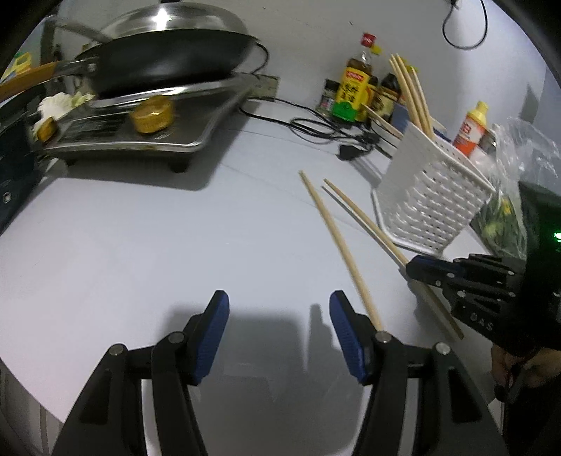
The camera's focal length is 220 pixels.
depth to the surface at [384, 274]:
0.185 m
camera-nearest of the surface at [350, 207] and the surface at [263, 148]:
The surface at [350, 207]
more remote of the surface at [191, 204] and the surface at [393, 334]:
The surface at [191, 204]
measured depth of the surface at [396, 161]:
0.209 m
